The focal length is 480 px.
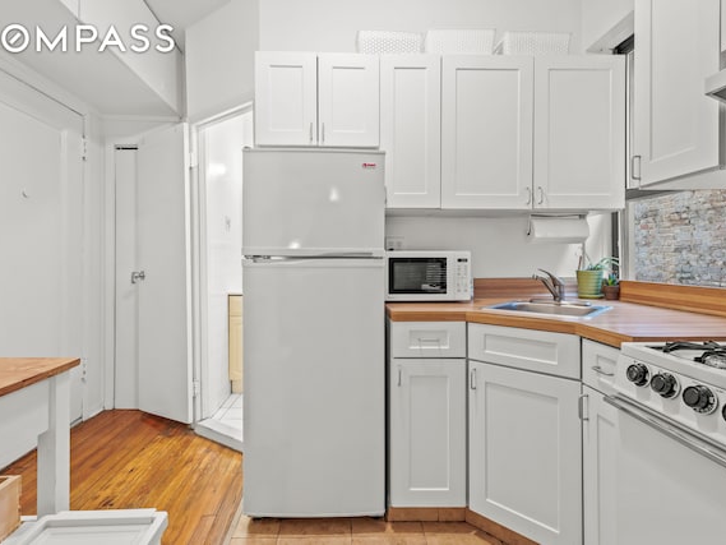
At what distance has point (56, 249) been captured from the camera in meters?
2.96

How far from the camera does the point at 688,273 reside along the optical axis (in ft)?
7.27

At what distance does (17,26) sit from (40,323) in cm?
158

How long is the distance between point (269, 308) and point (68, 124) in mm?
2106

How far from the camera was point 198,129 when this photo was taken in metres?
3.15

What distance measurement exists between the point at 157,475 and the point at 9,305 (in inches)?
47.0

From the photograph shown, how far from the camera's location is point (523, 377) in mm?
1847

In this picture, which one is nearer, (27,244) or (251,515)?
(251,515)

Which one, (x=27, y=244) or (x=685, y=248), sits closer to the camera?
(x=685, y=248)

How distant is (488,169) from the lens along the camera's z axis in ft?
8.05

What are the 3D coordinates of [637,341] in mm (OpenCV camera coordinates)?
(779, 196, 1393)

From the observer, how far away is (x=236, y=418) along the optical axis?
3405 mm

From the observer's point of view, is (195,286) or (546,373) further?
(195,286)

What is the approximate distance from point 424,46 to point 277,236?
4.83 ft

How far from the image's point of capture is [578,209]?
8.21 feet

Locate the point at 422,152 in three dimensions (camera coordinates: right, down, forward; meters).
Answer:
(0.30, -0.60, 2.45)

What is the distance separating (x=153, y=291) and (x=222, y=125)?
1.33 metres

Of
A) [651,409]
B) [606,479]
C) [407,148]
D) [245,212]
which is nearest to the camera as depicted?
[651,409]

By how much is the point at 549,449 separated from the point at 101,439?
2.59 metres

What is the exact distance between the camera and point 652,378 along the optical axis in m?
1.15

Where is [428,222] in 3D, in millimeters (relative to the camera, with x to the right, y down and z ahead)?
(372, -285, 2781)

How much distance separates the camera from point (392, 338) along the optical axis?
208cm

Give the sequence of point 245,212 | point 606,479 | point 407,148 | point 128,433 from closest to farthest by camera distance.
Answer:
point 606,479
point 245,212
point 407,148
point 128,433
